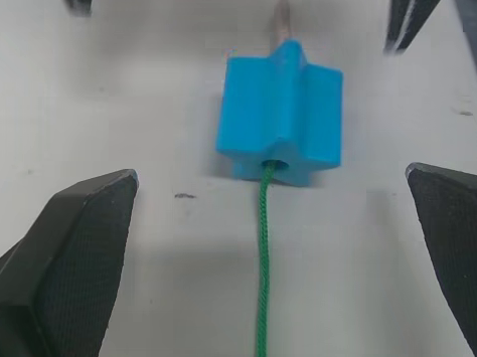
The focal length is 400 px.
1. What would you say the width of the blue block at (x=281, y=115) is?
roughly 29 mm
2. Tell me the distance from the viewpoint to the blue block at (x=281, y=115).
roughly 89 mm
